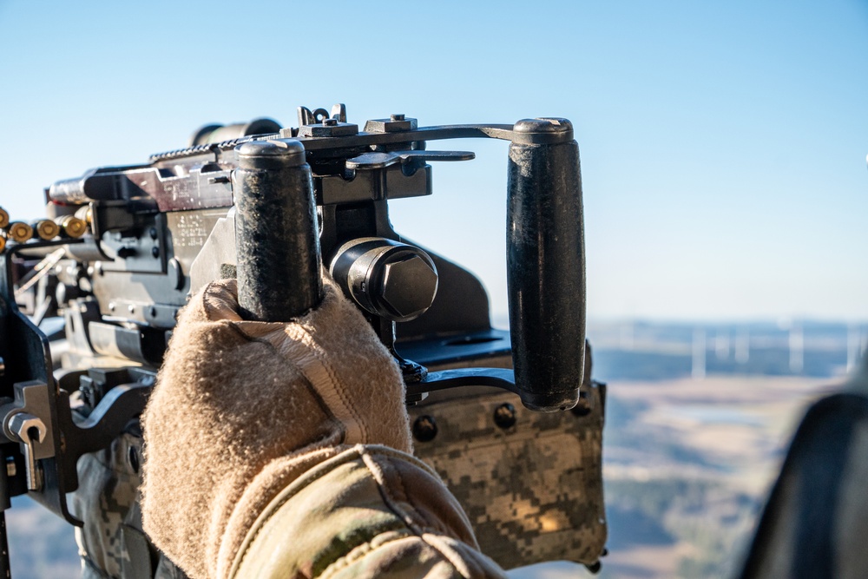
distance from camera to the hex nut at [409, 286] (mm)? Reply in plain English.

The distance between the lens and the hex nut at [409, 286] is 555 mm.

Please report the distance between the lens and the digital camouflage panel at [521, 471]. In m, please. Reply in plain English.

Measured from the camera, the digital camouflage panel at [521, 471] is 0.81 m away.

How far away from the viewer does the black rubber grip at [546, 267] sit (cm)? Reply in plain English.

The black rubber grip at [546, 267] lies at roughly 57 cm from the camera.

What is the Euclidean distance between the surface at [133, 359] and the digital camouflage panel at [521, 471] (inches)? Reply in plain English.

In the real scene, the surface at [133, 359] and the digital camouflage panel at [521, 471] are separated by 10 in, point to point.

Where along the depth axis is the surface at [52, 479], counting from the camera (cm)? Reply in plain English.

The estimated depth of the surface at [52, 479] from the camera is 77 cm.

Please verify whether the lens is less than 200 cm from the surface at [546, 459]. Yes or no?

Yes

